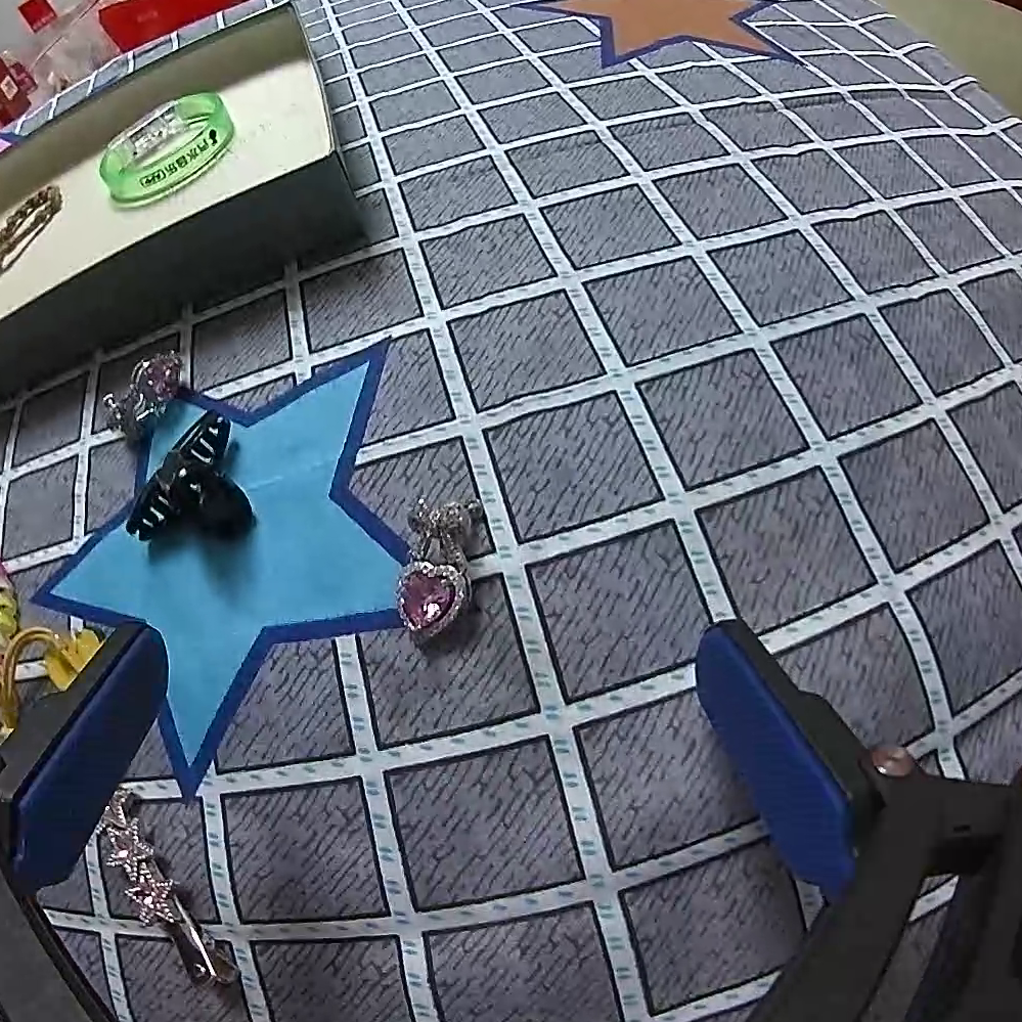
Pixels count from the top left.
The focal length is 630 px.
Query: what's the camera-frame offset from the pink heart pendant at pixel column 432, row 592 to the grey checked cloth at pixel column 801, row 348 (left/right, up/down, forward/back)? Use centimeters.
Result: 10.5 cm right, 6.1 cm up, 1.6 cm forward.
Query: Which is it in the photo: is the dark clip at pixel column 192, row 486 to the left or to the right of the grey checked cloth at pixel column 801, row 348?
Result: Left.
Query: To bring the grey checked cloth at pixel column 801, row 348 to the blue star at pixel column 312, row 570, is the motion to the right or to the left in the image?
Result: Left.
Query: Do you think the pink heart pendant is too wide for the gripper fingers if they open to 3 cm?
Result: No.
Query: In the image, is the grey checked cloth at pixel column 801, row 348 up or down from the blue star?
Result: Up.
